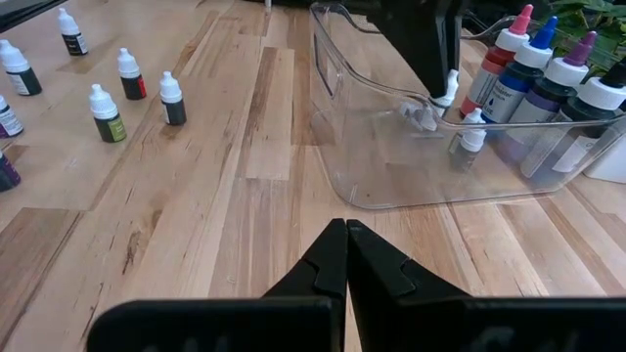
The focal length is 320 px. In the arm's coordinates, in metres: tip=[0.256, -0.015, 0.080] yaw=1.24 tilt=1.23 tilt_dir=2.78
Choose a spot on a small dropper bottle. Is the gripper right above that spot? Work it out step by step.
Small dropper bottle: pixel (133, 84)
Where the gripper would land: (311, 346)
Gap right in the picture ≈ -0.181 m
Gap up in the picture ≈ 0.226 m
Picture right, in the arm's axes = (cos(yaw), sin(yaw)) = (cos(1.24), sin(1.24)) = (0.325, 0.946)
Picture up, in the arm's axes = (-sin(yaw), cos(yaw)) = (-0.946, 0.325)
Move = gap right × picture right + gap up × picture up = -0.181 × (0.325, 0.946) + 0.226 × (-0.946, 0.325) = (-0.273, -0.098) m
Goal = tip + move = (0.256, -0.015) + (-0.273, -0.098) = (-0.017, -0.113) m
Distance to move = √((-0.273)² + (-0.098)²) = 0.290 m
Lined up (within 0.02 m)? 0.290 ≥ 0.02, so no
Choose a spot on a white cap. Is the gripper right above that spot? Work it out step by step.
White cap: pixel (103, 106)
Where the gripper would land: (311, 346)
Gap right in the picture ≈ -0.172 m
Gap up in the picture ≈ 0.157 m
Picture right, in the arm's axes = (cos(yaw), sin(yaw)) = (cos(1.24), sin(1.24)) = (0.325, 0.946)
Picture up, in the arm's axes = (-sin(yaw), cos(yaw)) = (-0.946, 0.325)
Move = gap right × picture right + gap up × picture up = -0.172 × (0.325, 0.946) + 0.157 × (-0.946, 0.325) = (-0.204, -0.112) m
Goal = tip + move = (0.256, -0.015) + (-0.204, -0.112) = (0.052, -0.127) m
Distance to move = √((-0.204)² + (-0.112)²) = 0.233 m
Lined up (within 0.02 m)? 0.233 ≥ 0.02, so no
